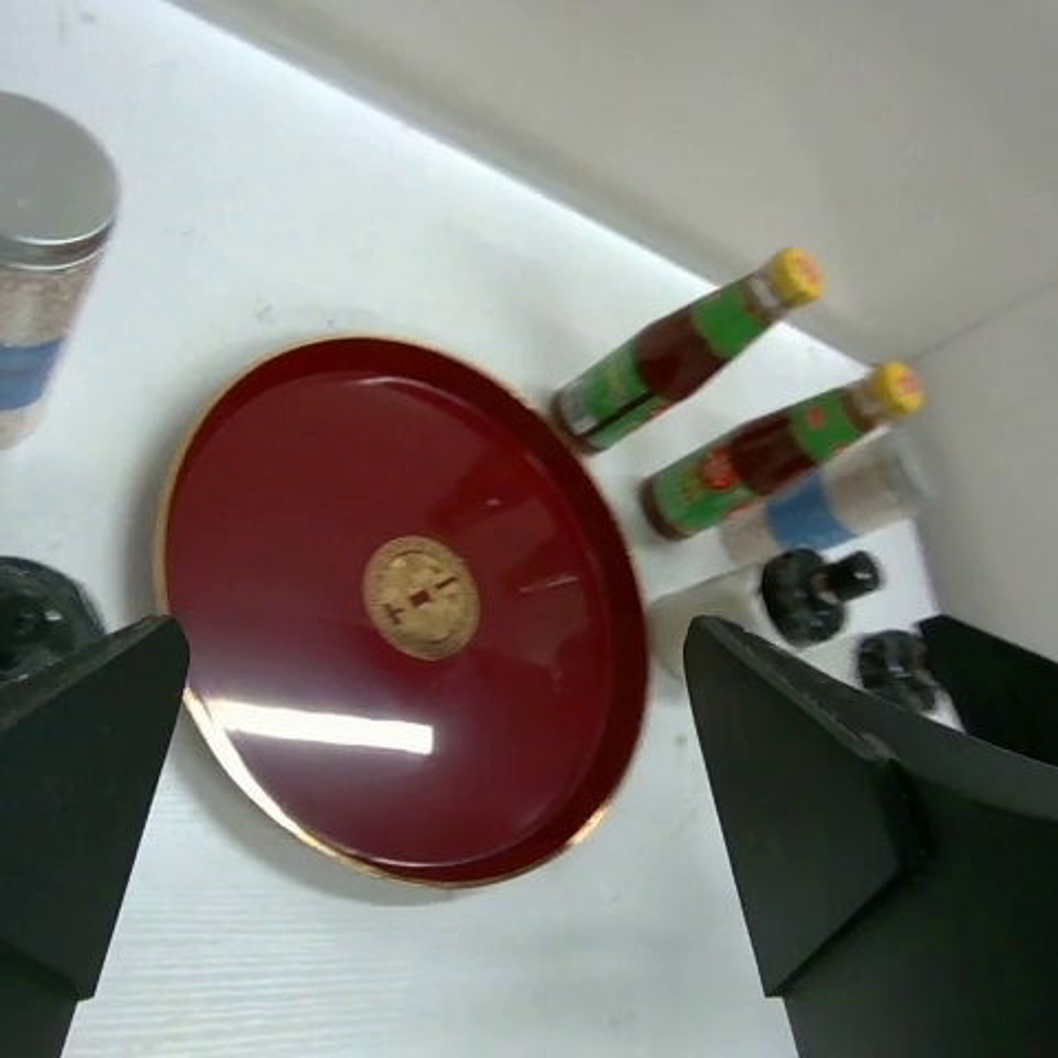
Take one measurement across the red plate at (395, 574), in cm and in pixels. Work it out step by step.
Actual size ≈ 29.3 cm
Edges: (336, 340), (471, 883)
Size in pixels = √((471 - 336)² + (883 - 340)²) = 560 px
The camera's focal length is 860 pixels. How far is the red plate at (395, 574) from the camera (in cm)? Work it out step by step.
Depth = focal length × actual size / size in pixels = 860 × 29.3 / 560 = 45.0 cm
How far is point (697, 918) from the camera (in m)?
0.506
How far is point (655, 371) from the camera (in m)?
0.520
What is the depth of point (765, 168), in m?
0.701
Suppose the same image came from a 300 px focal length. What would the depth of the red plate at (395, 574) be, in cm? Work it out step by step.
Depth = focal length × actual size / size in pixels = 300 × 29.3 / 560 = 15.7 cm
